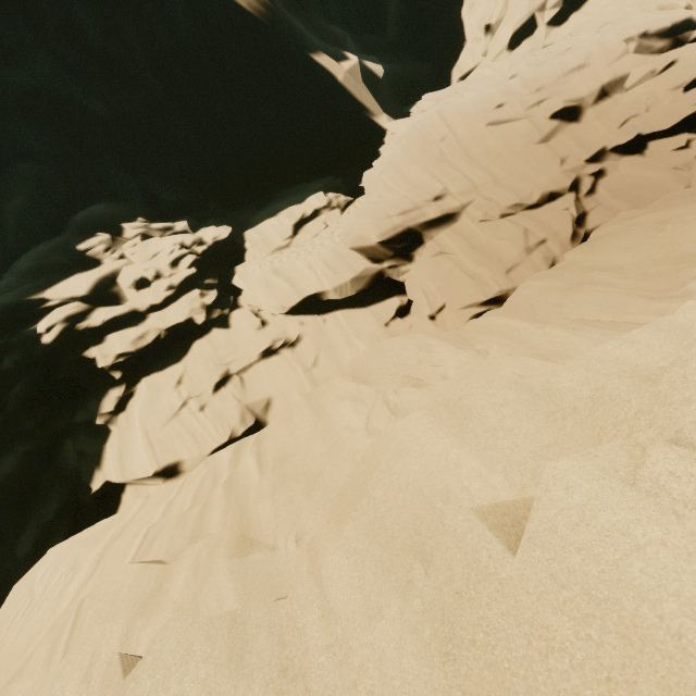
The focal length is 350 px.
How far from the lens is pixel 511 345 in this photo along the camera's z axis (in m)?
4.42

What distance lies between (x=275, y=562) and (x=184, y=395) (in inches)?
337

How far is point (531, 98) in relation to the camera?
39.4 ft

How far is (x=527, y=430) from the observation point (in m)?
1.71

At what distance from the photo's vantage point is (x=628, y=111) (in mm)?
11820

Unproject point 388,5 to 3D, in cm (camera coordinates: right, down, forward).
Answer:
(253, -2122, 2159)

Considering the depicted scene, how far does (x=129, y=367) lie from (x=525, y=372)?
11.6 m

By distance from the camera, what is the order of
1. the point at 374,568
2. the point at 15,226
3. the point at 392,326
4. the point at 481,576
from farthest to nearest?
the point at 15,226
the point at 392,326
the point at 374,568
the point at 481,576

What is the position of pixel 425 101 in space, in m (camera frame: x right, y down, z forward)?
(3.90, -12.36, 17.47)

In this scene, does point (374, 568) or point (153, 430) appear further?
point (153, 430)

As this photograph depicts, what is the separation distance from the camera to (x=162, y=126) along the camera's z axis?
1533cm

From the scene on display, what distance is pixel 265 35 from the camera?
15.1 meters

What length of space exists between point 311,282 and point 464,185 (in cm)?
611

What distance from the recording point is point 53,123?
13727 mm

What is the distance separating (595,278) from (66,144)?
19202mm

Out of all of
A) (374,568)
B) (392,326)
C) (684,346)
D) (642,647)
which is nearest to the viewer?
(642,647)

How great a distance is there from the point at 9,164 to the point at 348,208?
554 inches

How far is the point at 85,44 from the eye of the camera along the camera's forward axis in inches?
518

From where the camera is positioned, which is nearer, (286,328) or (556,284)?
(556,284)

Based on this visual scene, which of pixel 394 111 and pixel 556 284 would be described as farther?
pixel 394 111

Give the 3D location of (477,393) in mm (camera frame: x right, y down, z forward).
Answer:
(759, 264, 2033)

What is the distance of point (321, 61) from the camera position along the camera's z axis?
52.1ft

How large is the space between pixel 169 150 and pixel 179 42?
4.19 metres
